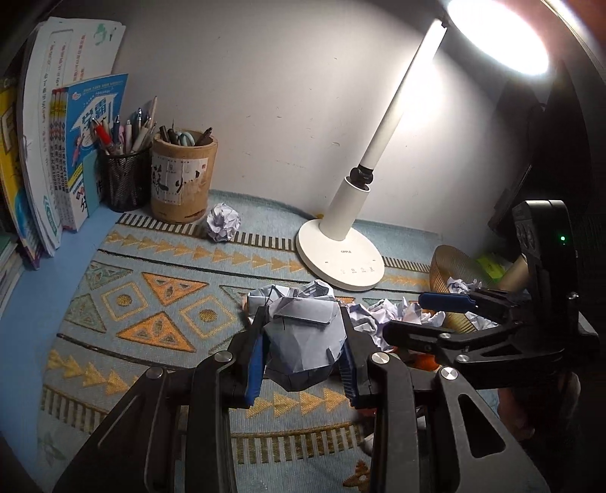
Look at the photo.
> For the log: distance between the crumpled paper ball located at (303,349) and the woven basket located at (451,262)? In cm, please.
48.1
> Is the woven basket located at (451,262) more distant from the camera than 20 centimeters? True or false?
true
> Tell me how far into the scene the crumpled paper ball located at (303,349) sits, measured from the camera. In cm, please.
8.9
